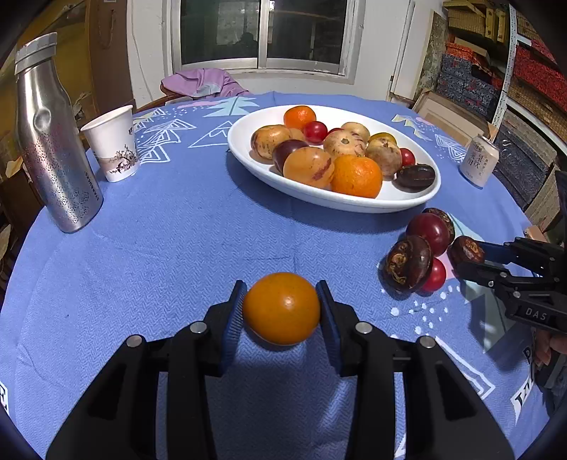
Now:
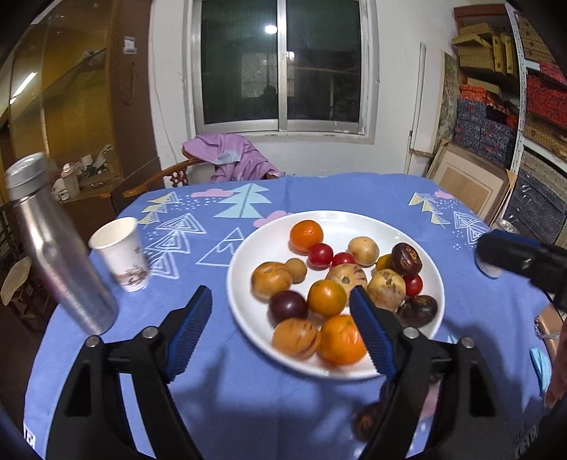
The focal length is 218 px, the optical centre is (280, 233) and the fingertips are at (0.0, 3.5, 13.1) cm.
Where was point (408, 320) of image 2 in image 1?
[410, 179]
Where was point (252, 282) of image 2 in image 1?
[253, 141]
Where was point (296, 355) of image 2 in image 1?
[310, 180]
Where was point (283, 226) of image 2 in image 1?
[276, 111]
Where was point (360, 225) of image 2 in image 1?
[351, 116]
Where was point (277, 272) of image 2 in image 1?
[278, 129]
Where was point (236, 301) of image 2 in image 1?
[241, 153]
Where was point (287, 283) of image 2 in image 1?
[289, 137]
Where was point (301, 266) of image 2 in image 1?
[299, 134]
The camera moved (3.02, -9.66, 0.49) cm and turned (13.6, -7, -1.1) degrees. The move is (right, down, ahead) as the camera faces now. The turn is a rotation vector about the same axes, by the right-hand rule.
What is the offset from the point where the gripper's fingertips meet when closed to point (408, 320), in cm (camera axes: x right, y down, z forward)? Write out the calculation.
Match in image 1: (410, 179)
Lens distortion: too large to triangulate
Estimated depth ≈ 17.9 cm
Right of the camera ≈ 12.9 cm
Down from the camera ≈ 8.8 cm
Offset = (right, down, depth) - fingertips = (12.9, 8.8, 17.9) - (0.0, 3.5, 13.1) = (12.9, 5.3, 4.8) cm
Would the fingertips close on that exact spot? no
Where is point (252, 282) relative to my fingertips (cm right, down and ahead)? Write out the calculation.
Match in image 1: (253, 141)
Lens distortion: too large to triangulate
Estimated depth ≈ 22.3 cm
Right of the camera ≈ -2.9 cm
Down from the camera ≈ 5.2 cm
Offset = (right, down, depth) - fingertips = (-2.9, 5.2, 22.3) - (0.0, 3.5, 13.1) = (-2.9, 1.7, 9.2) cm
Would the fingertips close on that exact spot? no
